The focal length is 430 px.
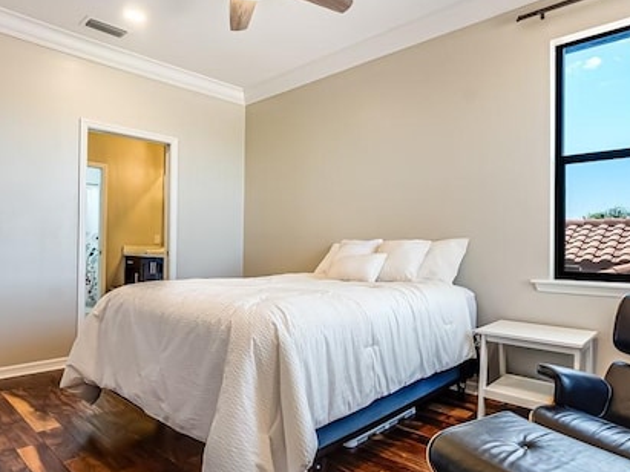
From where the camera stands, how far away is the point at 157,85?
13.8 ft

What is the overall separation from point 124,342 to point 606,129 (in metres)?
3.06

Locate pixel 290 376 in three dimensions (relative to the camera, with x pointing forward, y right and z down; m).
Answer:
(1.54, -0.09, 0.51)

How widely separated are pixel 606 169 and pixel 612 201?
0.20 m

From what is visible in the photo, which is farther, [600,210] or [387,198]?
[387,198]

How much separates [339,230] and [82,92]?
2547mm

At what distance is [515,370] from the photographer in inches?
112

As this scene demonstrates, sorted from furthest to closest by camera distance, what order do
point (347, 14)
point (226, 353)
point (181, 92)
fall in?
point (181, 92), point (347, 14), point (226, 353)

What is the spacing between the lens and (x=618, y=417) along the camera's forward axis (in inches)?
68.2

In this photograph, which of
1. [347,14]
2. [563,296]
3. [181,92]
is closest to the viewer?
[563,296]

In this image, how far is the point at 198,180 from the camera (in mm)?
4533

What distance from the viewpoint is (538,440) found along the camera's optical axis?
134cm

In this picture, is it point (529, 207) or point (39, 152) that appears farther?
point (39, 152)

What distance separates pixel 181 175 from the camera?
4.37 metres

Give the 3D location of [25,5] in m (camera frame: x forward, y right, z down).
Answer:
(3.13, -2.11, -1.68)

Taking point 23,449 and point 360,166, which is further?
point 360,166

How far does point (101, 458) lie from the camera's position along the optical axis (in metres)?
2.02

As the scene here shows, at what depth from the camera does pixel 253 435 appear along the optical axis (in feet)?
4.88

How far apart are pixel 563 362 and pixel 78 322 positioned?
3694 mm

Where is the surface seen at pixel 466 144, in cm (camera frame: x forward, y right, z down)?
(316, 110, -66)

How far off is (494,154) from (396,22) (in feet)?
4.35

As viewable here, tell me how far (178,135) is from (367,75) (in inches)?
77.1

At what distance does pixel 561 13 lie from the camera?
2.77 meters
